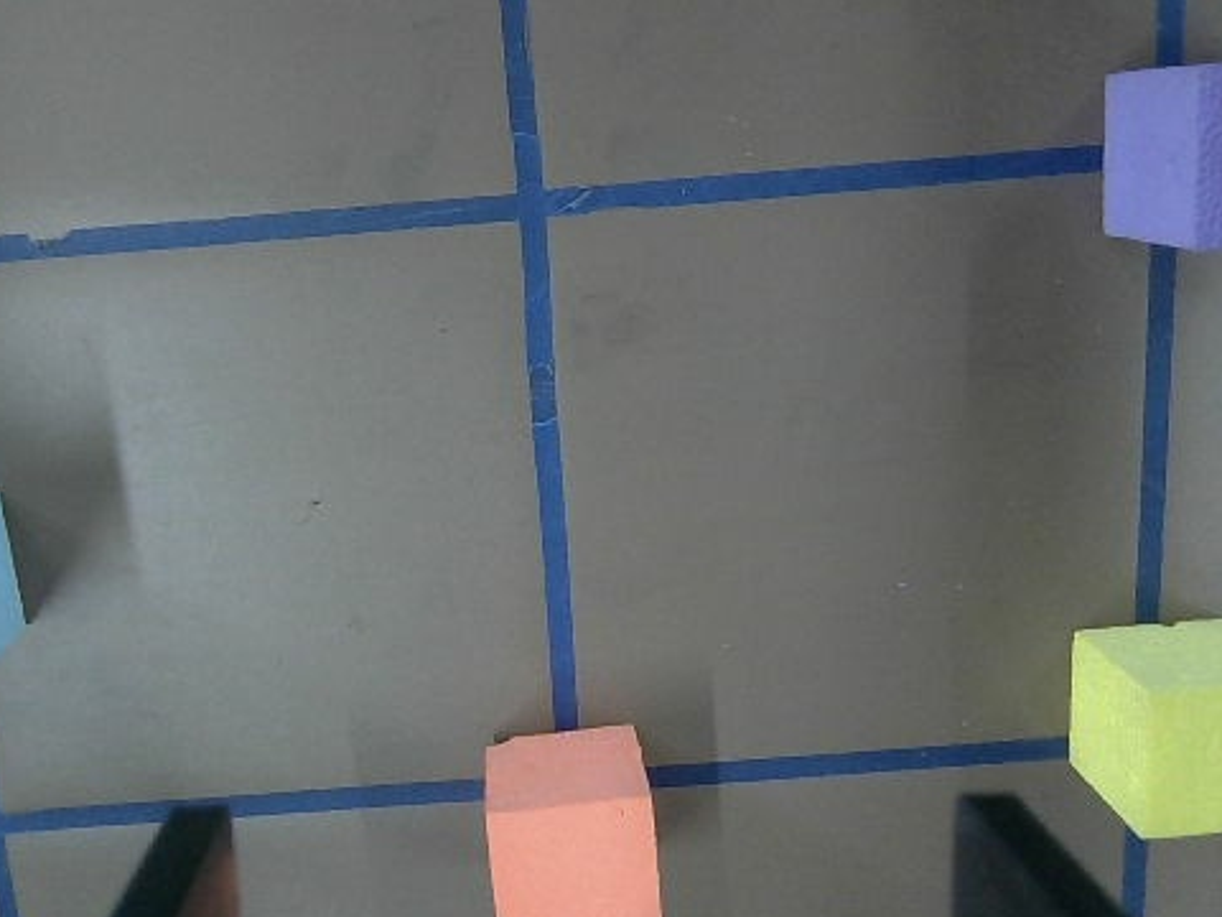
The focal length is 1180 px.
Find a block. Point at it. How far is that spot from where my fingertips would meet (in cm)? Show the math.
Where the fingertips would meet: pixel (586, 826), depth: about 16.0 cm
Block: pixel (571, 796), depth: about 43.6 cm
Forward = object depth - fingertip depth = 43.6 - 16.0 = 27.6 cm
Right of the fingertips: about 1.5 cm
Down from the fingertips: about 8.8 cm
Straight-line distance = sqrt(forward^2 + right^2 + down^2) = sqrt(27.6^2 + 1.5^2 + 8.8^2) = 29.0 cm
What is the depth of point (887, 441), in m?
0.46
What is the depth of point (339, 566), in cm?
47.3
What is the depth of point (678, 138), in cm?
43.8
